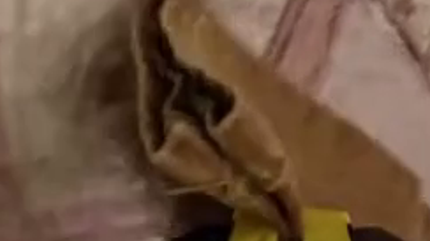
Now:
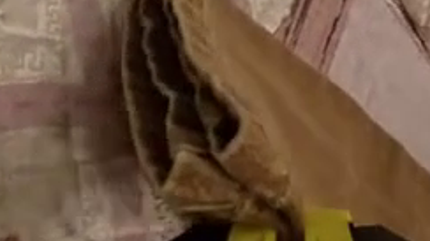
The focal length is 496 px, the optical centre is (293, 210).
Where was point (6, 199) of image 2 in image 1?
out of view
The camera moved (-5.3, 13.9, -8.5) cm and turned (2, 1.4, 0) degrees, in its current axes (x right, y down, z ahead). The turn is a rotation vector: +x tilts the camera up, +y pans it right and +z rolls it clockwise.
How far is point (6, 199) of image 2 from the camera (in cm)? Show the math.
In image 1: out of view, so can't triangulate
Depth ≈ 35.6 cm
